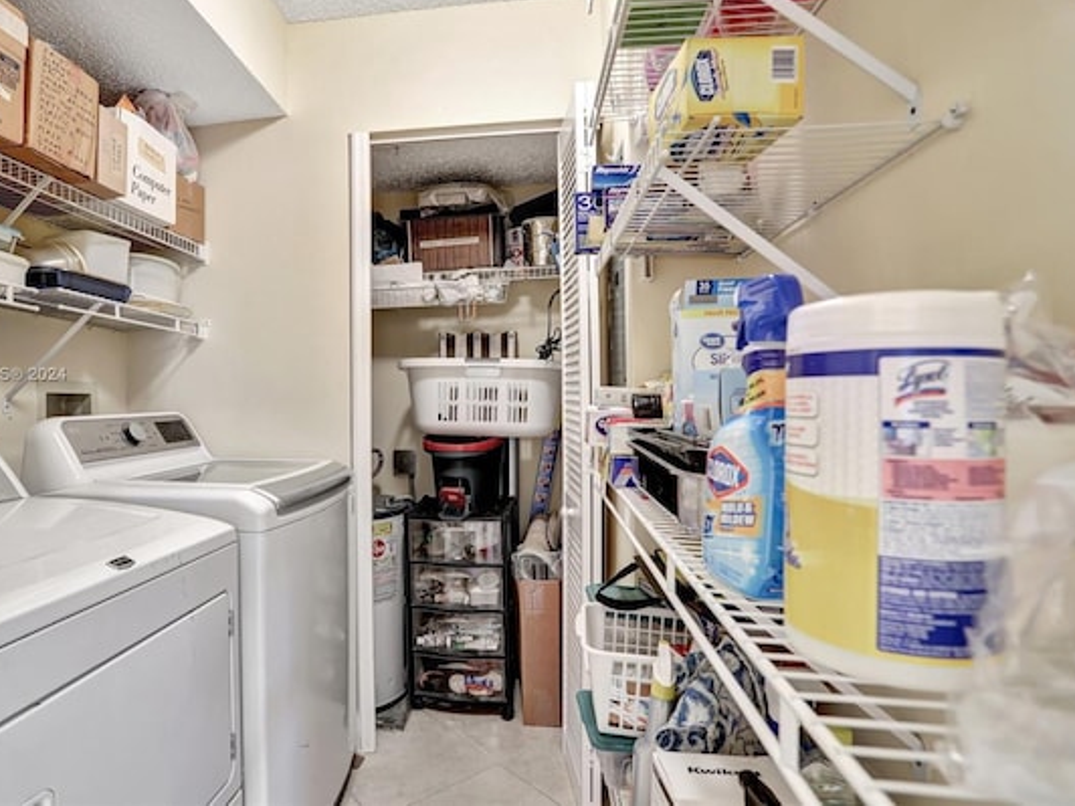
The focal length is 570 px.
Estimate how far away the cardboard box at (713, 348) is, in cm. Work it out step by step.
Edge pixels: (708, 278), (708, 439)
Physical span ~ 24.0 cm
Span in pixels = 439 - 278 = 161 px
Distance = focal length * physical span / span in pixels = 570 * 24.0 / 161 = 85.0 cm
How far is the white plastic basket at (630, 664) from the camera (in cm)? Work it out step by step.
Edge pixels: (632, 610), (632, 737)
Physical span ~ 25.8 cm
Span in pixels = 737 - 610 = 127 px
Distance = focal length * physical span / span in pixels = 570 * 25.8 / 127 = 115.8 cm
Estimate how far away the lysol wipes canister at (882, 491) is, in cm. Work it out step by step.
Edge pixels: (902, 290), (897, 687)
Physical span ~ 24.3 cm
Span in pixels = sqrt((902 - 897)**2 + (687 - 290)**2) = 397 px
Distance = focal length * physical span / span in pixels = 570 * 24.3 / 397 = 34.9 cm
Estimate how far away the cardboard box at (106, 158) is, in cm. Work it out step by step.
Edge pixels: (117, 109), (98, 196)
Physical span ~ 25.3 cm
Span in pixels = sqrt((117 - 98)**2 + (196 - 109)**2) = 89 px
Distance = focal length * physical span / span in pixels = 570 * 25.3 / 89 = 162.0 cm
